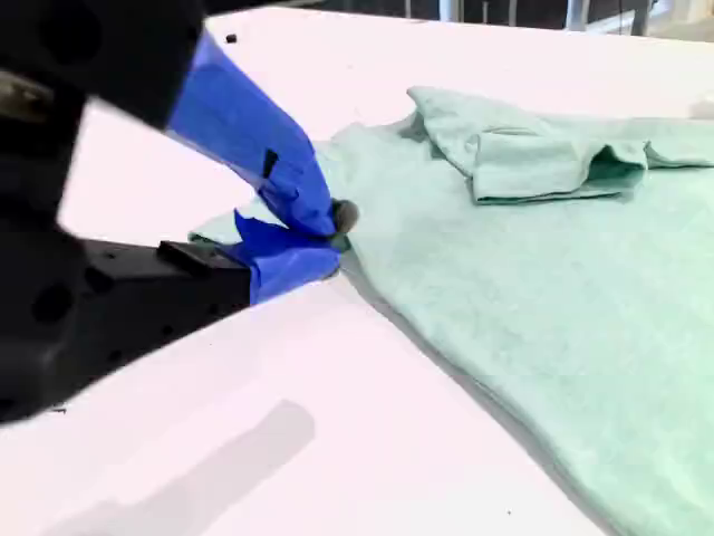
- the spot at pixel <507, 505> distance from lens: 115 mm.
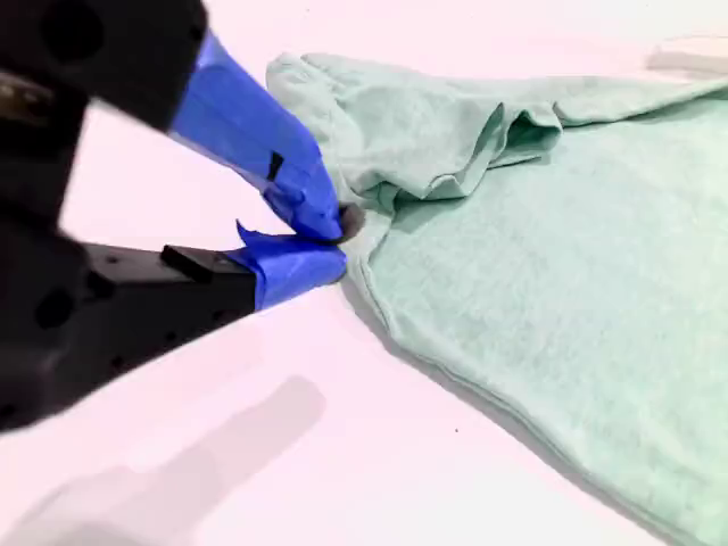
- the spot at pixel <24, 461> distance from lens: 131 mm.
